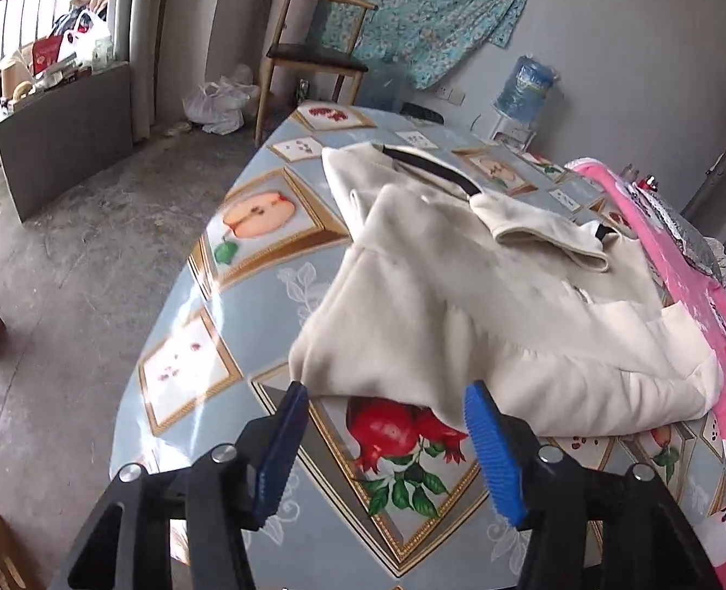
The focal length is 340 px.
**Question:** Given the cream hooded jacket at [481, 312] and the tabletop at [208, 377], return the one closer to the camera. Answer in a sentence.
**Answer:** The tabletop is nearer.

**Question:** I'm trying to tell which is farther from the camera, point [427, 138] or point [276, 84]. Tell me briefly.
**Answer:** Farther: point [276, 84]

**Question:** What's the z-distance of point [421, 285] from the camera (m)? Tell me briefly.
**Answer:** Around 0.198 m.

